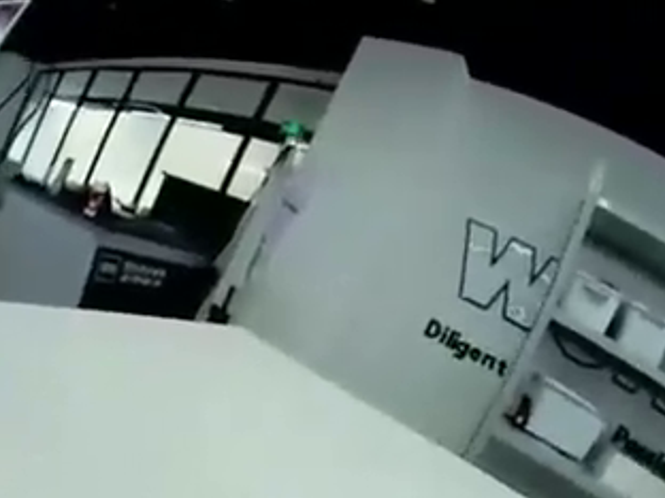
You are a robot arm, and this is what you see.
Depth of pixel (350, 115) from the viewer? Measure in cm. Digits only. 282.4
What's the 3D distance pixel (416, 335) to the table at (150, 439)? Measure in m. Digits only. 2.296
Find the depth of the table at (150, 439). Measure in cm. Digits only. 39.1
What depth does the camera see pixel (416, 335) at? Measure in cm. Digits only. 256.5
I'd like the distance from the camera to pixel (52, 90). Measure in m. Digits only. 5.374
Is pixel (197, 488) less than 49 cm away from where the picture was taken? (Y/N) Y
